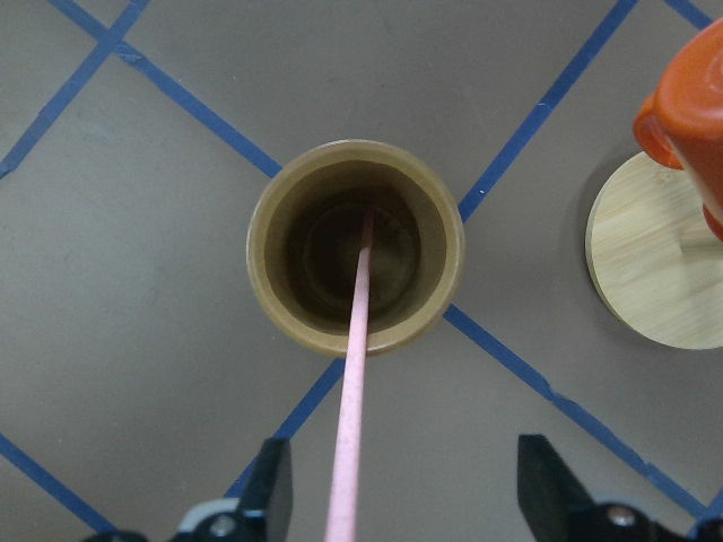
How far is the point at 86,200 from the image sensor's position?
0.33 metres

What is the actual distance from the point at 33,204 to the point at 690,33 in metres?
0.42

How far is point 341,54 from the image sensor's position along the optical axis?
326 millimetres

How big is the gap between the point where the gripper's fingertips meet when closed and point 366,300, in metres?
0.07

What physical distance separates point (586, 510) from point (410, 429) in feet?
0.72

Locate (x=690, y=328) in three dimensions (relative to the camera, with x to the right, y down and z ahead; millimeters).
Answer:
(196, 34, 313)

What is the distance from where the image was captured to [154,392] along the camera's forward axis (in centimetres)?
32.6

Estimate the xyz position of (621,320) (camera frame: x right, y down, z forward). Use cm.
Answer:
(15.5, 3.0, 31.6)

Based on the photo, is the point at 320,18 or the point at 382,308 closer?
the point at 382,308

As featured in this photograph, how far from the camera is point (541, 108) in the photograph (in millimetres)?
325

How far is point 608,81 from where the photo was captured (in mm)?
325

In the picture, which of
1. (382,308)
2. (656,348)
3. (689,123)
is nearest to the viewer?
(689,123)

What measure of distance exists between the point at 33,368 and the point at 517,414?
0.30 metres

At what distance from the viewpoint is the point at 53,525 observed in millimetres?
326

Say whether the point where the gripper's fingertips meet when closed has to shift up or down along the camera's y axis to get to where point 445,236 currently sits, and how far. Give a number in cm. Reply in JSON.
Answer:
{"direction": "up", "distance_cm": 7.1}

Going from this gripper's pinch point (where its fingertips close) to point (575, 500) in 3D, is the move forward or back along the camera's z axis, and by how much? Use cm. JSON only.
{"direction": "back", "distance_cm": 4.5}

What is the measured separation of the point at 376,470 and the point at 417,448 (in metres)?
0.03

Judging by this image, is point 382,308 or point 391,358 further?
point 391,358

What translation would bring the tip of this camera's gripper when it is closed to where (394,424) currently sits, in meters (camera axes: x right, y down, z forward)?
(0.007, 0.037, 0.165)

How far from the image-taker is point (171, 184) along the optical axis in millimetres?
326

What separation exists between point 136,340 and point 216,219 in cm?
9.0

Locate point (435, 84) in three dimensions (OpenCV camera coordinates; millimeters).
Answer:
(44, -116, 325)

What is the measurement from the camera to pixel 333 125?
326 millimetres

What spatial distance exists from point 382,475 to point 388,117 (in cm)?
22.2

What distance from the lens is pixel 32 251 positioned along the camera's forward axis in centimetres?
32.7

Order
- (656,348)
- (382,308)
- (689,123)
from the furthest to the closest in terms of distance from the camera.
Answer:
(656,348), (382,308), (689,123)
